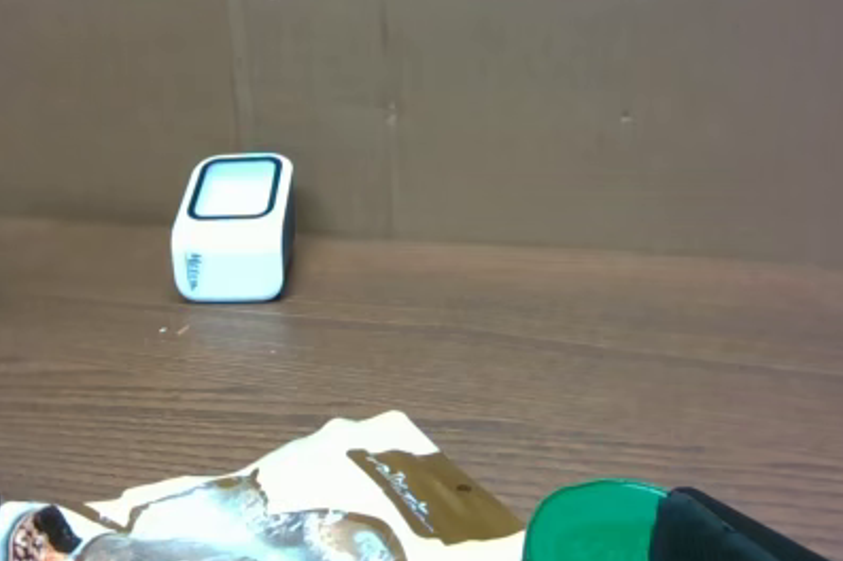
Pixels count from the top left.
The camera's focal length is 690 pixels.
On which side should I place a label so it stays clear of the scanner, right or left? right
Moving straight from the camera at a steady speed, which of the scanner or the pouch would be reached later? the scanner
Is the claim 'the pouch is not on the left side of the photo' correct? no
Would nudging the camera rightward bring the scanner closer to the middle of the view? no
